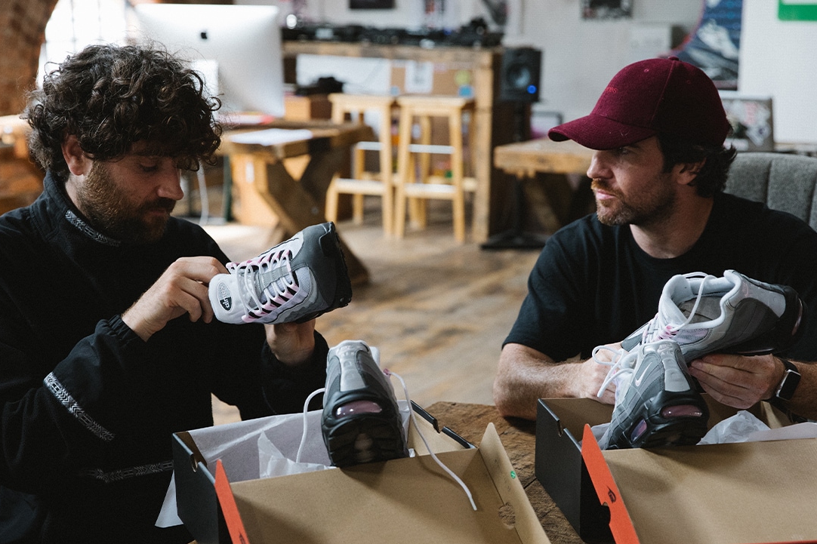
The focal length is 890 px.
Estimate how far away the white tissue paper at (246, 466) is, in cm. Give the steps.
Opposite edges: (165, 493), (328, 462)
True size ≈ 19.3 cm
Apparent size = √((328 − 165)² + (493 − 462)²) = 166 px
Distance from the camera = focal length × true size ÷ apparent size = 890 × 19.3 ÷ 166 = 103.5 cm
